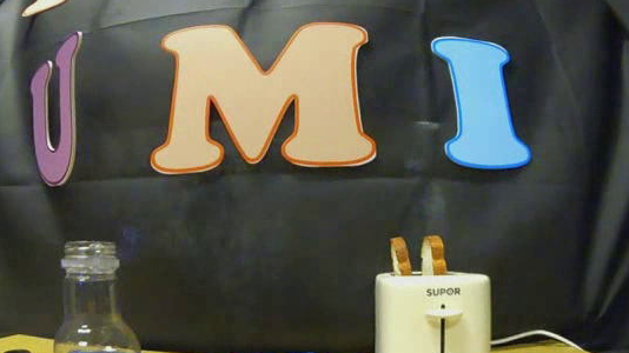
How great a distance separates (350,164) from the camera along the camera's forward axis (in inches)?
24.50

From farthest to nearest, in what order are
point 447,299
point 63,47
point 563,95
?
point 563,95 → point 63,47 → point 447,299

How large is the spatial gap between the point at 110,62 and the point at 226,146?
1.152 ft

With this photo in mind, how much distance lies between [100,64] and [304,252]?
60.5 cm

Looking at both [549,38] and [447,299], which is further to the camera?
[549,38]

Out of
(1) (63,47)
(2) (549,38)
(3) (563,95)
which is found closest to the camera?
(1) (63,47)

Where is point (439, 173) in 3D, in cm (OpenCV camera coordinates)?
(21.3, -1.2, 61.8)

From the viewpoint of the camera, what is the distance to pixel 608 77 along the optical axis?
0.64 metres

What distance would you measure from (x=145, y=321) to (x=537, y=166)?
2.606ft

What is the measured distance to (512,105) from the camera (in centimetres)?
63.7

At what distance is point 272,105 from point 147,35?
0.34 metres

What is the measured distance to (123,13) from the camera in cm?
70.1

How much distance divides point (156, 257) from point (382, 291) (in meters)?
0.41

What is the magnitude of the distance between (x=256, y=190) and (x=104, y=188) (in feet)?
0.95

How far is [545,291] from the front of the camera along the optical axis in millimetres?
554

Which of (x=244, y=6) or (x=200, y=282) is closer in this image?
(x=200, y=282)

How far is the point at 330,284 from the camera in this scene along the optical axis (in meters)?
0.59

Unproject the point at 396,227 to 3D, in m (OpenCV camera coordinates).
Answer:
(0.136, 0.094, 0.605)

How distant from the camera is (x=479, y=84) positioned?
0.65 meters

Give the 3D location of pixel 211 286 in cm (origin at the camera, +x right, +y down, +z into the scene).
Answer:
(-18.0, 20.7, 59.7)

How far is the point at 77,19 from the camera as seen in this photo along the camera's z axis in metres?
0.71

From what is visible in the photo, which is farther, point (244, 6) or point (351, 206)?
point (244, 6)

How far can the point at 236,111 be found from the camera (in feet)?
2.07
